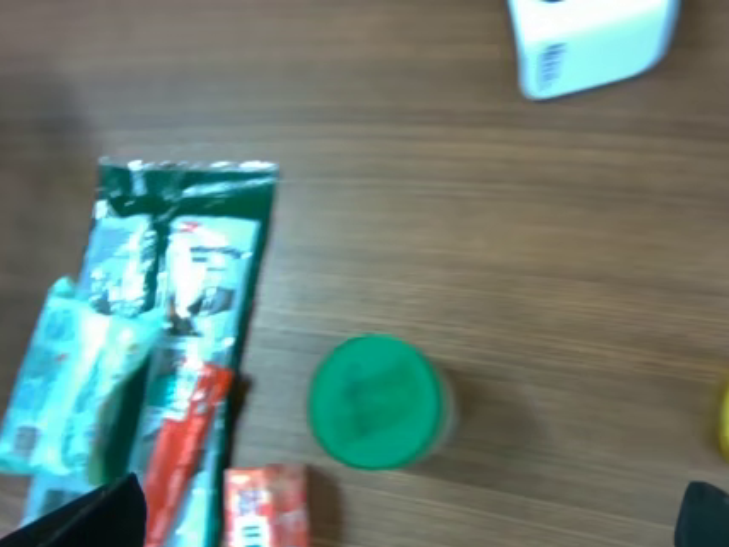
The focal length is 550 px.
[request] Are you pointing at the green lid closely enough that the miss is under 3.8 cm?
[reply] No.
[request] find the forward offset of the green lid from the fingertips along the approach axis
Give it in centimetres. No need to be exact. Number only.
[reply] 15
